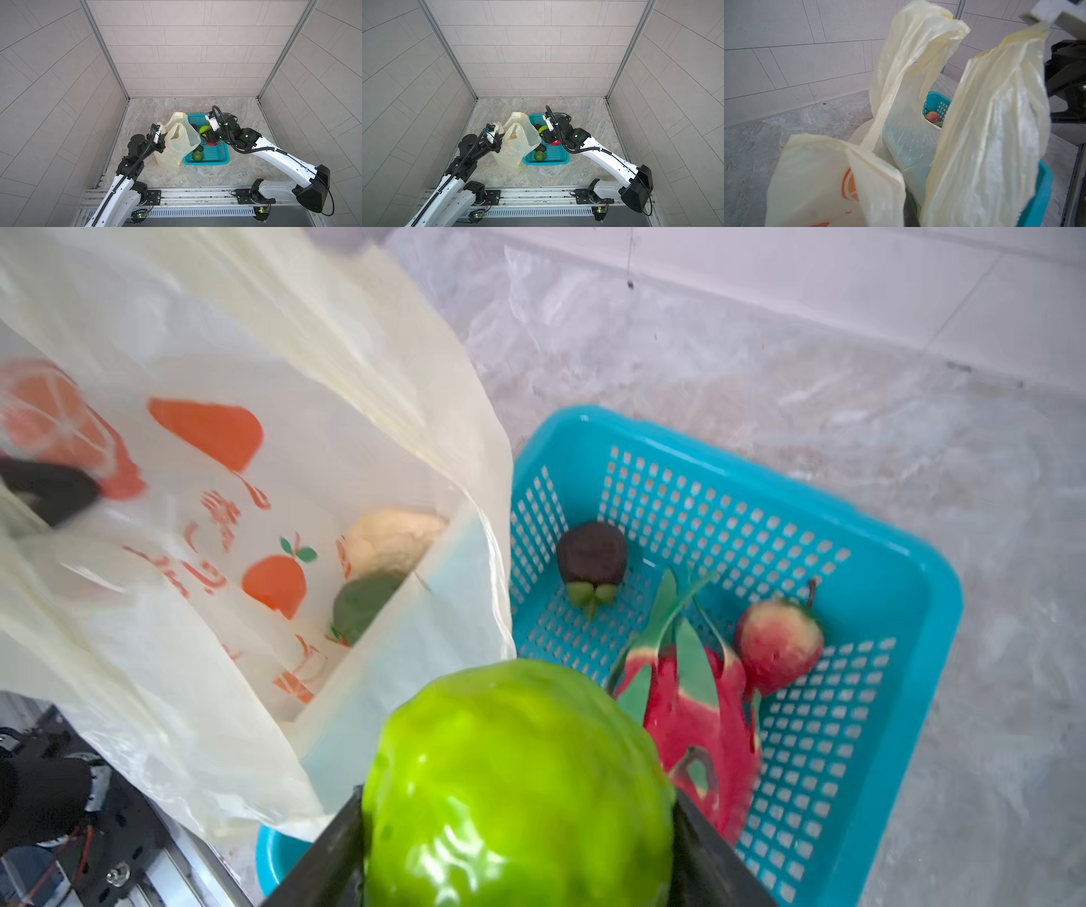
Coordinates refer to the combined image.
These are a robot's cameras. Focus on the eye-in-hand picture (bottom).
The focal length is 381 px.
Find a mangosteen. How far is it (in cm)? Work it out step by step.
Pixel: (590, 556)
Edge pixels: (581, 524), (609, 602)
Span in pixels = √((609 - 581)² + (602 - 524)²) = 83 px
Physical span ≈ 6.2 cm
Distance from the camera = focal length · physical span / span in pixels = 381 · 6.2 / 83 = 28.5 cm
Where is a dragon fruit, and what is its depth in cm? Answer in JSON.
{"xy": [688, 697], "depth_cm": 21.2}
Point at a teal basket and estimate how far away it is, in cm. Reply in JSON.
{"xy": [705, 503], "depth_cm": 26.5}
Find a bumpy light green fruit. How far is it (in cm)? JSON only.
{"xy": [517, 757], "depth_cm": 6.5}
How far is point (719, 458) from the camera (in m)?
0.246
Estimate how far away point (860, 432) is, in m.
0.355
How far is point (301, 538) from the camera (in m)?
0.271
